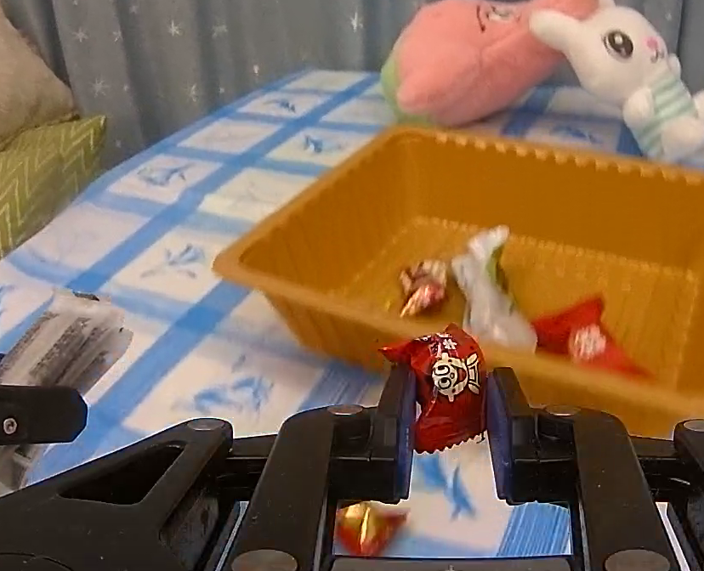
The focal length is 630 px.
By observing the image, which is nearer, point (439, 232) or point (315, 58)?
point (439, 232)

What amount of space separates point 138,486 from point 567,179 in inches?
14.89

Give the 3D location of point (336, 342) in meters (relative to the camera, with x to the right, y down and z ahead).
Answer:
(-0.009, 0.031, 0.345)

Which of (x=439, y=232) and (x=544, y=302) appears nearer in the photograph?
(x=544, y=302)

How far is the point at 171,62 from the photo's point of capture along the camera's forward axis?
3.385 ft

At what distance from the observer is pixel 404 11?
2.721ft

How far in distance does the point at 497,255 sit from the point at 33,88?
1.099 metres

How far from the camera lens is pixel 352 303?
11.95 inches

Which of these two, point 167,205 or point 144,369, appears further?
point 167,205

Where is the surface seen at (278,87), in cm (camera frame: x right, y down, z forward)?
(-10.4, -26.2, 82.4)

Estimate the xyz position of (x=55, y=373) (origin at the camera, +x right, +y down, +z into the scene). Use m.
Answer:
(-0.104, 0.032, 0.204)

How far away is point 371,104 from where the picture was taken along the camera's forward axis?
729 mm

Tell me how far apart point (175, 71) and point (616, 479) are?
1097 mm

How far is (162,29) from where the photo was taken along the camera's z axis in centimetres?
99.7

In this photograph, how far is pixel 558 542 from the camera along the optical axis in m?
0.245

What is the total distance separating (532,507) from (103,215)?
1.453 feet

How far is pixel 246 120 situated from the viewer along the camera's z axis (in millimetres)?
712

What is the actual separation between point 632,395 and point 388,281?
0.212 m

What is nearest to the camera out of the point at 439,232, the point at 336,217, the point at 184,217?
the point at 336,217

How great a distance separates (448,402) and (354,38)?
828mm

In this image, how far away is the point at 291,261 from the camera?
38.0 centimetres

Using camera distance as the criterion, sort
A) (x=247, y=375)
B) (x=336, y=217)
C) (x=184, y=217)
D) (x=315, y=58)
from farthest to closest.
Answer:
(x=315, y=58) > (x=184, y=217) > (x=336, y=217) > (x=247, y=375)

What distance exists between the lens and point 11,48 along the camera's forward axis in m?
1.093
